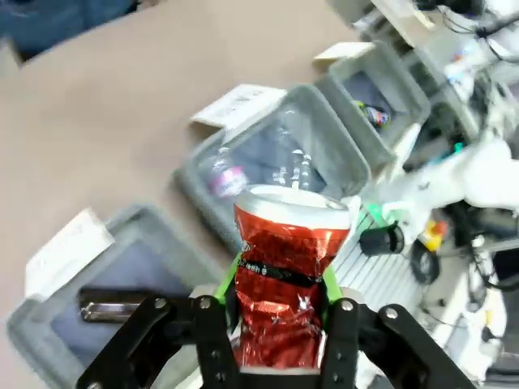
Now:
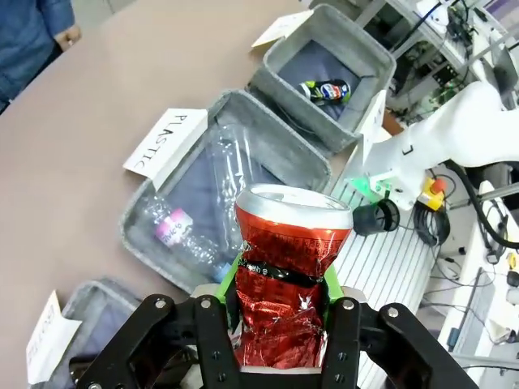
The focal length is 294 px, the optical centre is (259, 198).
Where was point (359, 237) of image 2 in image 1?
[363, 256]
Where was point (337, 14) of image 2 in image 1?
[392, 54]
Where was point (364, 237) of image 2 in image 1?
[367, 257]
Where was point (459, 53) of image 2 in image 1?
[474, 121]
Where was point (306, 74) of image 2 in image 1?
[356, 95]
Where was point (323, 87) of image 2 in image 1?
[369, 109]
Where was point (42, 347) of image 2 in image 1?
[60, 260]
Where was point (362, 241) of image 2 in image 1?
[365, 260]
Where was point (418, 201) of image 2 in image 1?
[417, 239]
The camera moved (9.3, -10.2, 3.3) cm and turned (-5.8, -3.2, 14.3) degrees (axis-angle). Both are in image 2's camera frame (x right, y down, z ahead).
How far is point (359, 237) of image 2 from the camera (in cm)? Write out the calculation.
Same point in image 1: (363, 256)
Lens distortion: too large to triangulate
Depth by eye ≈ 72.9 cm
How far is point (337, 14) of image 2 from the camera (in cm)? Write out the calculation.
Same point in image 1: (392, 54)
Lens distortion: too large to triangulate
Depth by eye ≈ 55.3 cm
